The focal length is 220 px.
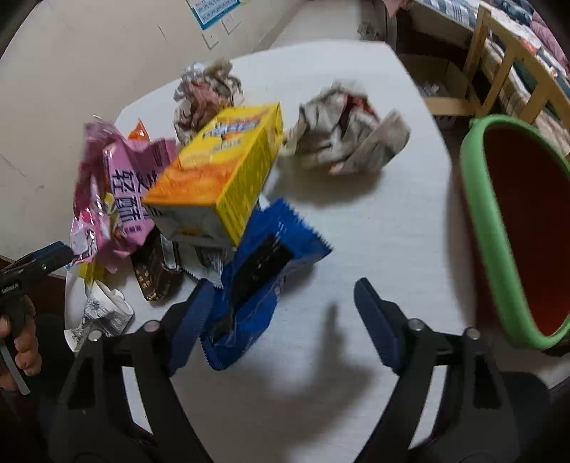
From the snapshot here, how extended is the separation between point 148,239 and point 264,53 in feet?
1.041

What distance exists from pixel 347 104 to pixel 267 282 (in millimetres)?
122

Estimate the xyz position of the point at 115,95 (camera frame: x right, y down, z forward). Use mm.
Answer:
(-476, -365, 402)

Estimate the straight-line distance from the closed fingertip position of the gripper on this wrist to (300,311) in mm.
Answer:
33

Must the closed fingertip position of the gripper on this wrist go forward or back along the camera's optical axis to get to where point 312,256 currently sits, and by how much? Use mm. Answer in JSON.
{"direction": "back", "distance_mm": 19}

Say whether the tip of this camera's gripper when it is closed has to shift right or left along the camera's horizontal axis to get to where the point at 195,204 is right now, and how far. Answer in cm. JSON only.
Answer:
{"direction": "left", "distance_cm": 4.4}

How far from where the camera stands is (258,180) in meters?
0.141

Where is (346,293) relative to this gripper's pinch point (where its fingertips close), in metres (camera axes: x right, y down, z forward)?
(0.043, 0.012, 0.014)

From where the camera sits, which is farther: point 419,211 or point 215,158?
point 419,211

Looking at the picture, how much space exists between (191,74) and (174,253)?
0.692 ft

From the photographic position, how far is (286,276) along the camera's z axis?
0.157m

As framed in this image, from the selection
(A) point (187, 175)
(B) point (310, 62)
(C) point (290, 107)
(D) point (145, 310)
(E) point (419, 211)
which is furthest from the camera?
(B) point (310, 62)

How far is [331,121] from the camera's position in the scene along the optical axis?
0.422ft

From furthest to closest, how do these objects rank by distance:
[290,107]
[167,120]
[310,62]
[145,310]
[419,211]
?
[167,120], [310,62], [290,107], [145,310], [419,211]

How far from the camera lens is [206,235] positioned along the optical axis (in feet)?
0.397

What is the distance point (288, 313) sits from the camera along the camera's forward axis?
148 millimetres

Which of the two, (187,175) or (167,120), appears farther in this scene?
(167,120)

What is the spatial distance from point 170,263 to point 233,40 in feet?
3.744

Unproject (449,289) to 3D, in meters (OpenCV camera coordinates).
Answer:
(0.123, 0.049, 0.123)

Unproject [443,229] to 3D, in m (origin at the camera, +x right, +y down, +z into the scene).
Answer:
(0.125, 0.004, 0.138)

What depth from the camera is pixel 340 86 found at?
12.6 centimetres

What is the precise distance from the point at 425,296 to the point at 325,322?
0.076 m

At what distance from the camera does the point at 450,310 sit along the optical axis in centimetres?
11.8

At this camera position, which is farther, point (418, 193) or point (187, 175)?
point (418, 193)

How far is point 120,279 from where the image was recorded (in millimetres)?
196

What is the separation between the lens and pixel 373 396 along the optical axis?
11.2 centimetres

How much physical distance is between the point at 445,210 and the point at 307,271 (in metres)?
0.123
